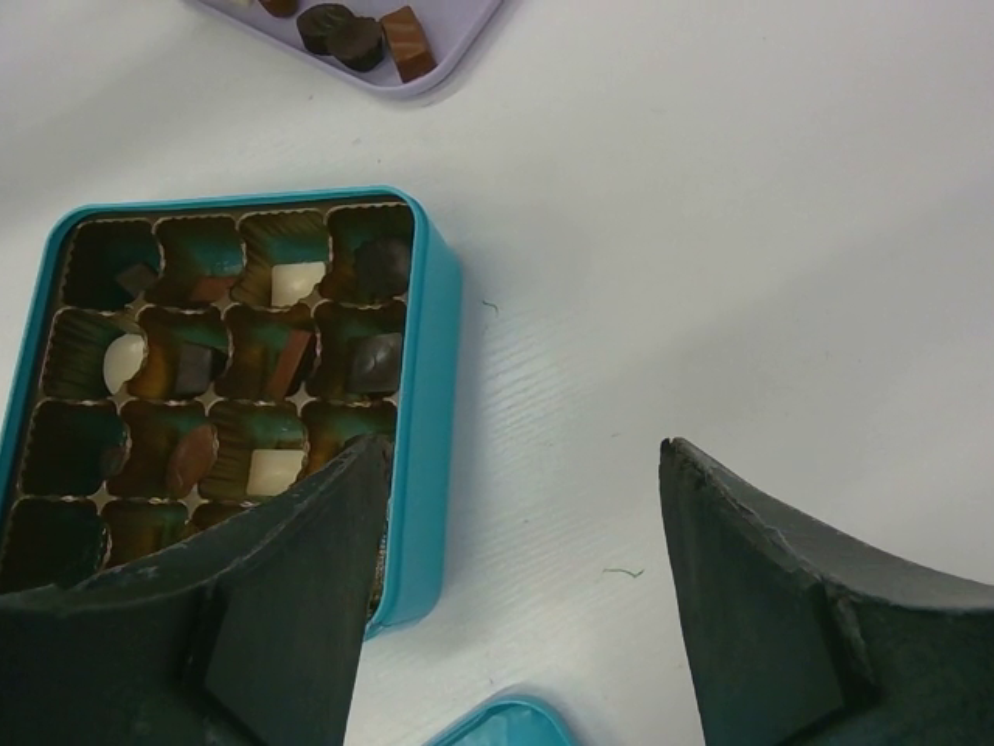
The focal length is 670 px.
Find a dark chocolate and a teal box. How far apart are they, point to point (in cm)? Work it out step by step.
Dark chocolate: at (378, 350), depth ≈ 28.8 cm
Teal box: at (79, 513), depth ≈ 28.8 cm
Difference across the image ≈ 14.8 cm
Depth difference = 28.8 − 28.8 = 0.0 cm
Straight-line distance = √(difference across the image² + depth difference²) = √(14.8² + 0.0²) = 14.8 cm
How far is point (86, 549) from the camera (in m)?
0.284
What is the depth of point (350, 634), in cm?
11.8
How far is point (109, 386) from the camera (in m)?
0.320
